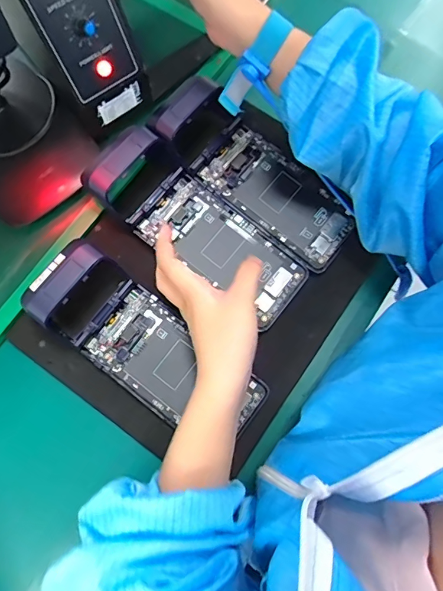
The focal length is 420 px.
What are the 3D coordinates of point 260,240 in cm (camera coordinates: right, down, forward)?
(3.9, -5.4, 41.2)

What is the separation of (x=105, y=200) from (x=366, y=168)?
0.229m

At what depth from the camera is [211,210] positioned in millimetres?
414

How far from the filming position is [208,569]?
0.898 ft

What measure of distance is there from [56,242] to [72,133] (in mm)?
112

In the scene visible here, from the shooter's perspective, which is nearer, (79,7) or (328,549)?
(328,549)

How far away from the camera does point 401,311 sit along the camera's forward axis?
1.032 feet

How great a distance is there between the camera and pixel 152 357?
38.0cm

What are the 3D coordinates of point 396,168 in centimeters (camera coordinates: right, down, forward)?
(13.4, -9.7, 32.2)

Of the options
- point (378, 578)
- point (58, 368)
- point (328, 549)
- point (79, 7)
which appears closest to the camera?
point (328, 549)

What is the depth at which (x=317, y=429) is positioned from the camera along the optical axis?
309 mm

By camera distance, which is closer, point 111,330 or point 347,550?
point 347,550

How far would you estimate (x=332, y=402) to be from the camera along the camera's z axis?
12.13 inches

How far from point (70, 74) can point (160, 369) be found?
268mm

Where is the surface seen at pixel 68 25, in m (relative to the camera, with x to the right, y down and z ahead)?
(-0.123, -0.217, 0.337)

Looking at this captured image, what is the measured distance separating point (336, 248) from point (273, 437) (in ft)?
0.623

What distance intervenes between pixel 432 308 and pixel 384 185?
11.2 cm

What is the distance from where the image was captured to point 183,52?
46.5 cm

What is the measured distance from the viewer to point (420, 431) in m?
0.241

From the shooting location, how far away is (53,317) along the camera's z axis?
15.57 inches

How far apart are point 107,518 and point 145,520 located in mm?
29

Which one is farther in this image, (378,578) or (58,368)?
(58,368)

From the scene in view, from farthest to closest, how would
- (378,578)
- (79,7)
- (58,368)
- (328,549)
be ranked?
(58,368) > (79,7) > (378,578) > (328,549)
